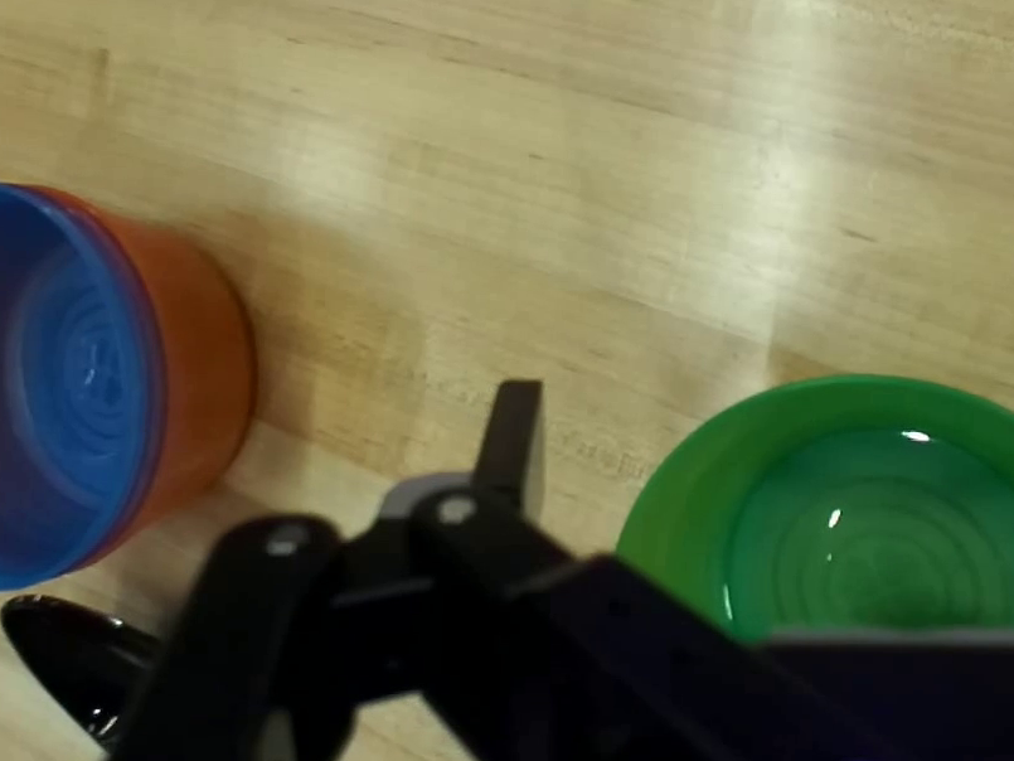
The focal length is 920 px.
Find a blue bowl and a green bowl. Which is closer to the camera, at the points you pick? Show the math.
Blue bowl: at (6, 388), depth ≈ 31.8 cm
Green bowl: at (840, 512), depth ≈ 24.0 cm
Depths: 24.0 < 31.8
Closer to the camera: green bowl
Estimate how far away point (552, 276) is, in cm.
27.0
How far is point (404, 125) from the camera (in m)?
0.286
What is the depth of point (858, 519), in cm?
23.8
